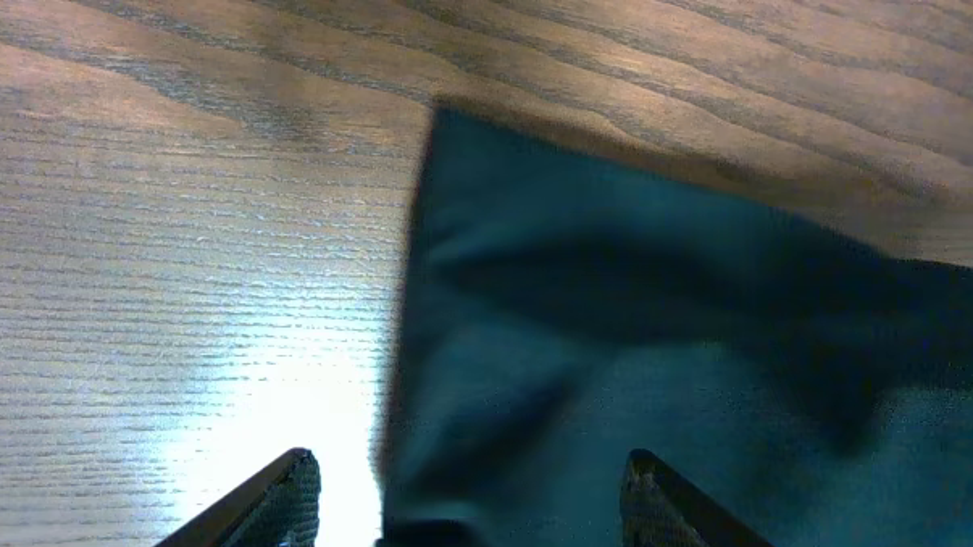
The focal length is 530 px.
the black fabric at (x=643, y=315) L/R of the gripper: right
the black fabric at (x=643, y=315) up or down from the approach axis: down
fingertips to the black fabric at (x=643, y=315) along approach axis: 0.104 meters
